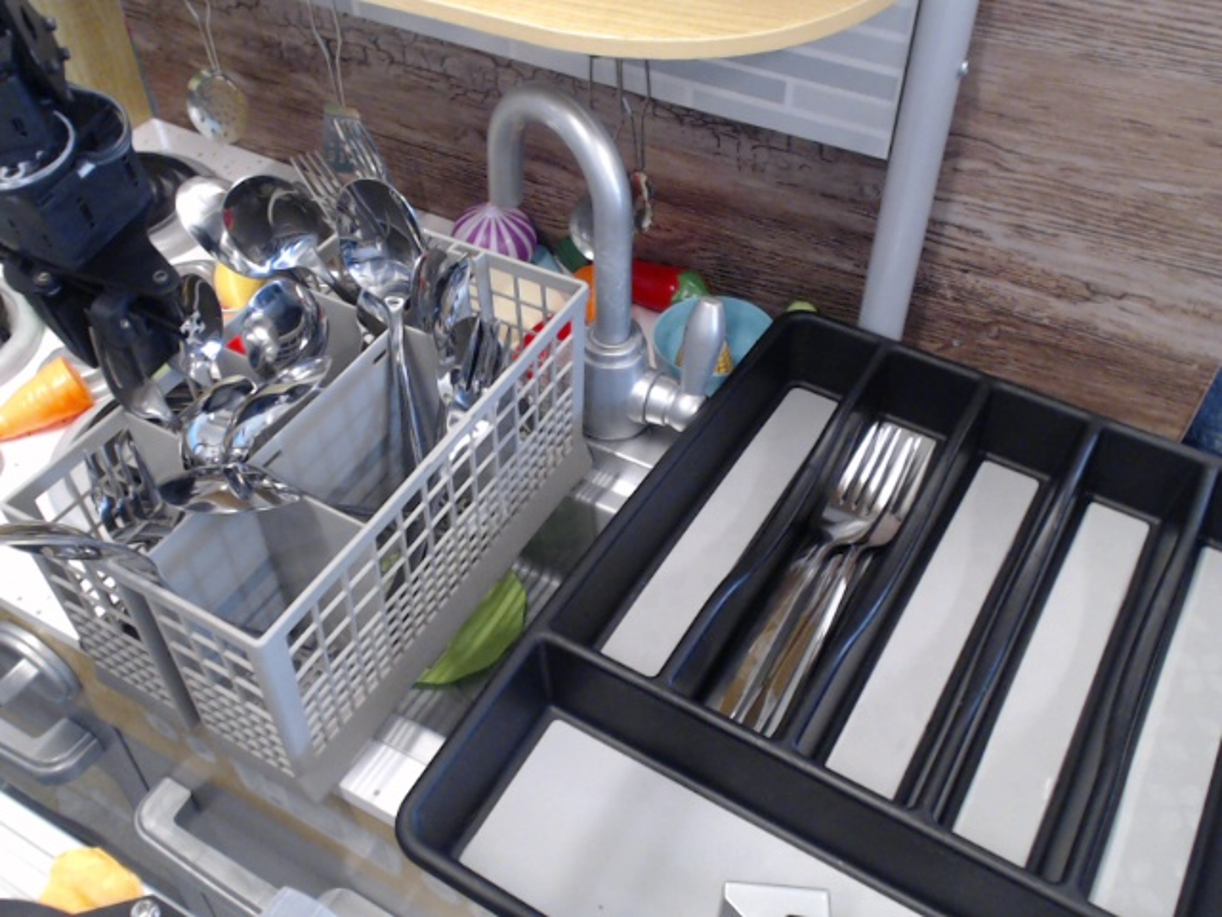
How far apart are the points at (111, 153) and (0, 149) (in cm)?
4.1
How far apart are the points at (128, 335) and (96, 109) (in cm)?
8.3
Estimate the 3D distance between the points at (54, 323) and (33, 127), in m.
0.101
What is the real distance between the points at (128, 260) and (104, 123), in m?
0.048
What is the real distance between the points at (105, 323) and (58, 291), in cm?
3.7
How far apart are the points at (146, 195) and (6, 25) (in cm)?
7.8
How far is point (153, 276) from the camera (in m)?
0.420
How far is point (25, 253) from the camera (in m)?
0.430
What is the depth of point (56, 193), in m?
0.402
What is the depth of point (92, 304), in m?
0.437
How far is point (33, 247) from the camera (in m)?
0.424
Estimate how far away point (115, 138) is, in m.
0.417
